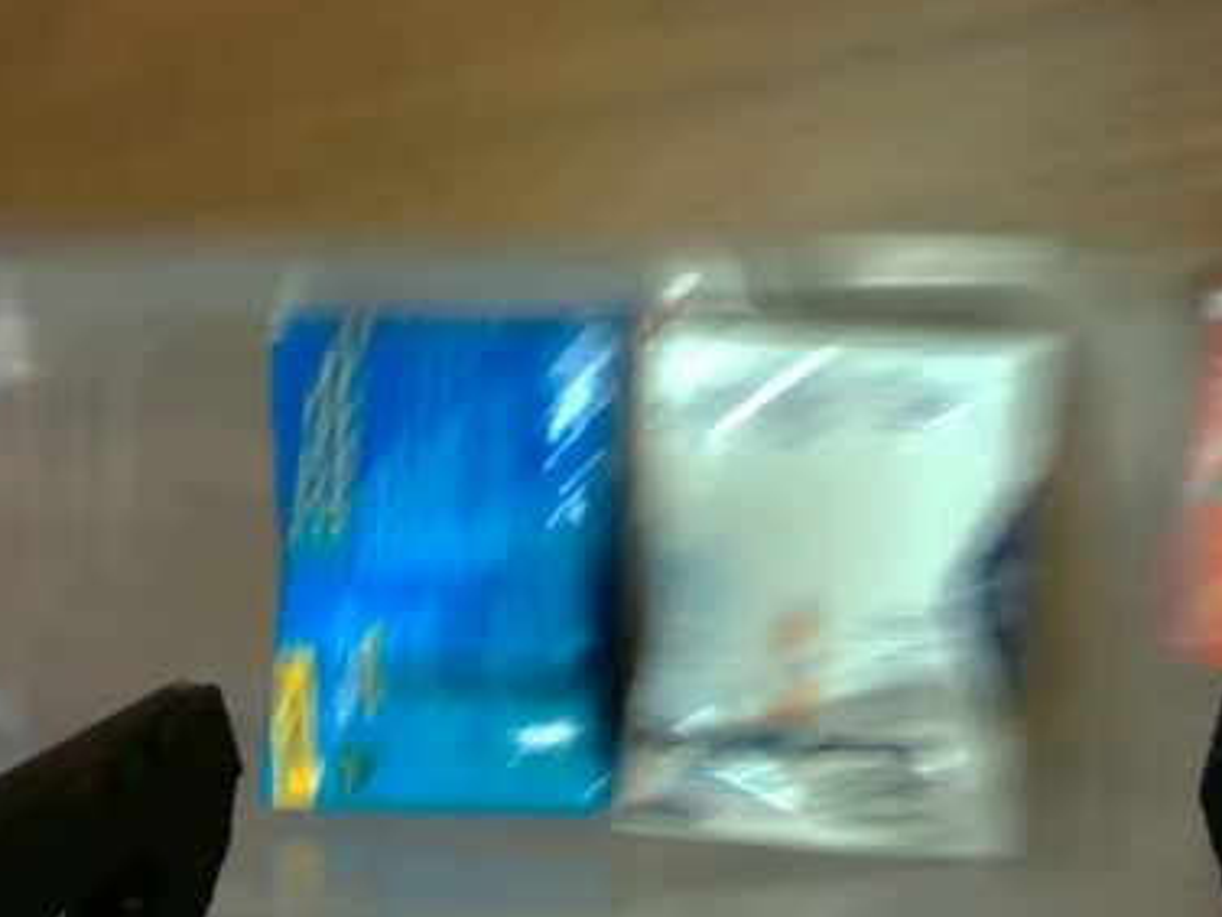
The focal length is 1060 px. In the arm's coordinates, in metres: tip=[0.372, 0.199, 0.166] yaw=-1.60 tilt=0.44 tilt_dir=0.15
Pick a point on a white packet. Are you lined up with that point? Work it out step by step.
White packet: pixel (840, 440)
Going straight down, the gripper lands at: (759, 532)
Error right in the picture ≈ 0.016 m
Error up in the picture ≈ 0.019 m
Picture right, in the arm's axes = (cos(yaw), sin(yaw)) = (cos(-1.60), sin(-1.60)) = (-0.029, -1.000)
Picture up, in the arm's axes = (-sin(yaw), cos(yaw)) = (1.000, -0.029)
Move = error right · picture right + error up · picture up = 0.016 · (-0.029, -1.000) + 0.019 · (1.000, -0.029) = (0.019, -0.017) m
Target = tip + move = (0.372, 0.199) + (0.019, -0.017) = (0.391, 0.182) m
Length of the move = √(0.019² + (-0.017)²) = 0.025 m
Lined up (within 0.02 m)? 0.025 ≥ 0.02, so no
